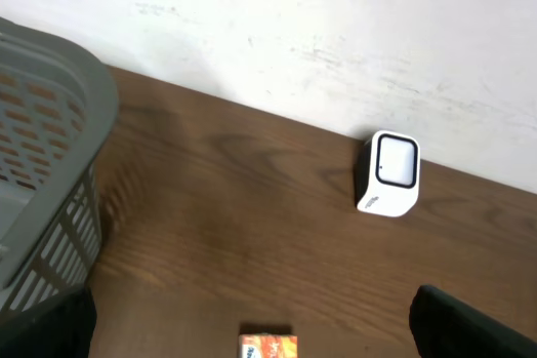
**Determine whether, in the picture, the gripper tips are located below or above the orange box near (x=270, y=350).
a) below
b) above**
b)

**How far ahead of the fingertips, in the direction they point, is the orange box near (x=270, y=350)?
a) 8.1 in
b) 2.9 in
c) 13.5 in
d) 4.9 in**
a)

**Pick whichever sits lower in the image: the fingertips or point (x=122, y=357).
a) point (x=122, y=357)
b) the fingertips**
a)

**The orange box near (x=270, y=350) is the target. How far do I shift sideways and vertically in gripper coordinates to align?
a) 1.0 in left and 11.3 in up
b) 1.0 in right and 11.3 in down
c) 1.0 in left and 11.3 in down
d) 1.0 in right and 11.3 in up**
b)

